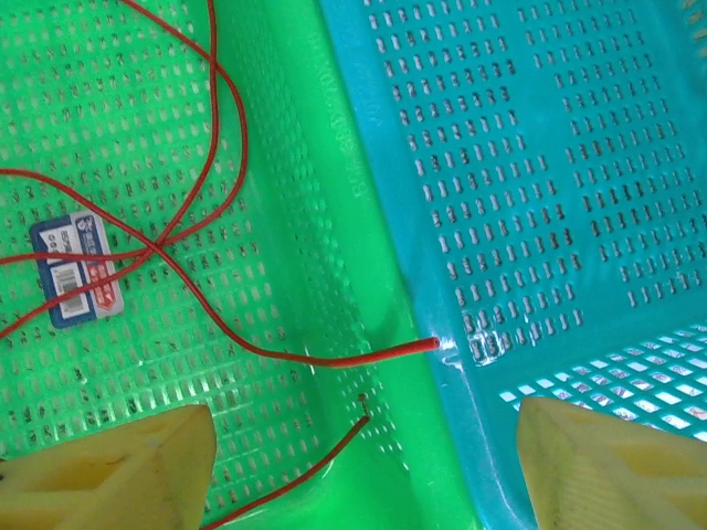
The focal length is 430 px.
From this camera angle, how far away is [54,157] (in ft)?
0.72

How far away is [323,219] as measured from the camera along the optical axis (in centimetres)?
16.0

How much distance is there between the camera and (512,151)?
0.25 meters

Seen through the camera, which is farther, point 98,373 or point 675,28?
point 675,28

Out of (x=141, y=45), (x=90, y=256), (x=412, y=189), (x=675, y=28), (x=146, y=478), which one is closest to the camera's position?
(x=146, y=478)

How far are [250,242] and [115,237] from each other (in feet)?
0.23

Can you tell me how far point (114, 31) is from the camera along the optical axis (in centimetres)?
22.9

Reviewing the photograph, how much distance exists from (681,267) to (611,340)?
65 millimetres

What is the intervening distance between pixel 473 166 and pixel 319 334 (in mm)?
128

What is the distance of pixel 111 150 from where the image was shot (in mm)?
222

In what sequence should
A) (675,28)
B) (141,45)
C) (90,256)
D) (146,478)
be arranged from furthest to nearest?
(675,28), (141,45), (90,256), (146,478)

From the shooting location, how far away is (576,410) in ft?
0.27

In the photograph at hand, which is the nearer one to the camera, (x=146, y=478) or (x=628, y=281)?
(x=146, y=478)

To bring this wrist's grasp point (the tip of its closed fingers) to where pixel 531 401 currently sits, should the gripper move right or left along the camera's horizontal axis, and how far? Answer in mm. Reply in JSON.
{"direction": "right", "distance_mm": 34}

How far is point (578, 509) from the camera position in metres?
0.07

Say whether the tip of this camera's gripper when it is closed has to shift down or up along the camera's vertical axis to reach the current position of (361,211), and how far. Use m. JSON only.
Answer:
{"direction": "up", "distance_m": 0.051}

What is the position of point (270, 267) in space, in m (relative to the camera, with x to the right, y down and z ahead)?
(-0.045, 0.001, 0.224)

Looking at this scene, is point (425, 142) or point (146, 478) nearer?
point (146, 478)

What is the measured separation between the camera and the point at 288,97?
15.8 centimetres

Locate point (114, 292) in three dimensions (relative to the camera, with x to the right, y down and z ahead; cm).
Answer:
(-12.2, 1.3, 21.4)

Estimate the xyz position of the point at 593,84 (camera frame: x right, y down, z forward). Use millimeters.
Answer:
(144, -110, 259)

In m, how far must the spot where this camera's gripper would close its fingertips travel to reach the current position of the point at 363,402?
0.08

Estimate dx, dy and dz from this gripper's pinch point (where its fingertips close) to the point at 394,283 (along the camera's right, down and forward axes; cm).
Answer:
(1.0, -2.9, 3.9)

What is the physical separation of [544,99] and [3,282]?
308 millimetres

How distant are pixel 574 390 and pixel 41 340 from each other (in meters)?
0.26

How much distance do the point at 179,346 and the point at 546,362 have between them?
0.20 meters

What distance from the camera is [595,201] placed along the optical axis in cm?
25.1
